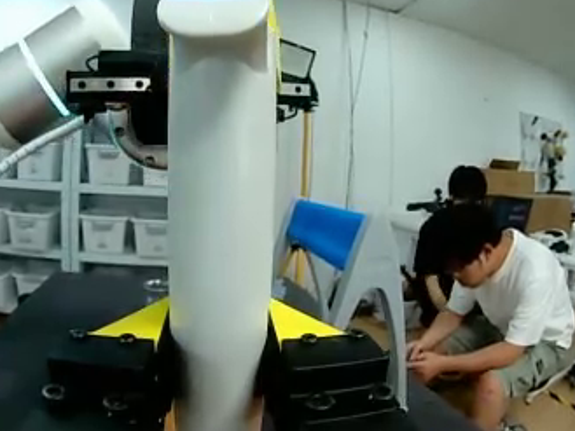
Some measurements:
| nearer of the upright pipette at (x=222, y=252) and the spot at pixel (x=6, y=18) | The upright pipette at (x=222, y=252). |
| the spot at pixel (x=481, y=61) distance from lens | 3.42 m. |
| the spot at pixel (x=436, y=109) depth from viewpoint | 3.24 m. |
